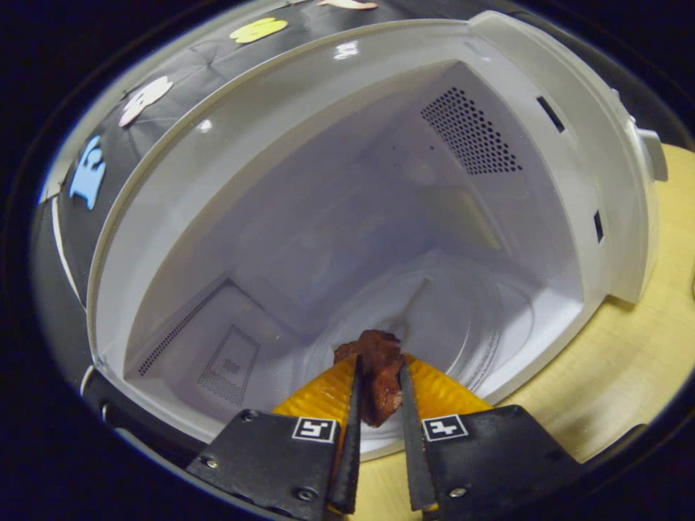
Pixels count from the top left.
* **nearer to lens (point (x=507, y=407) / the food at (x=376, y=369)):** point (x=507, y=407)
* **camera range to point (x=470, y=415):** 0.060 meters
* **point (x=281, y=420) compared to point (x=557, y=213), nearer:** point (x=281, y=420)
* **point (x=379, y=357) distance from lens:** 0.127 meters
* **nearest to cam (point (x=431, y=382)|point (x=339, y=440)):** point (x=339, y=440)
